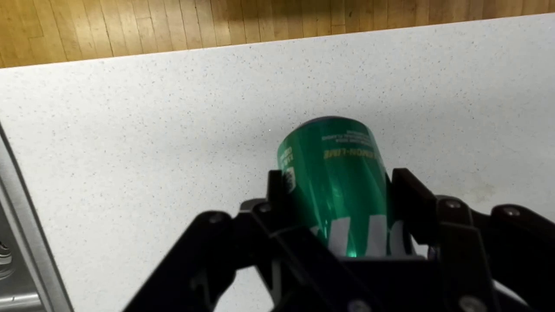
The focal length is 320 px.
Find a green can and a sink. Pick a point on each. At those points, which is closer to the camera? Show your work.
Green can: pixel (338, 194), depth ≈ 13.6 cm
Sink: pixel (28, 229), depth ≈ 51.6 cm
Compare the depths: 13.6 < 51.6
Answer: green can
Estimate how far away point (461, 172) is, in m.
0.559
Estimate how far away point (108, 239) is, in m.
0.537
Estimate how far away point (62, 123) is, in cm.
47.1
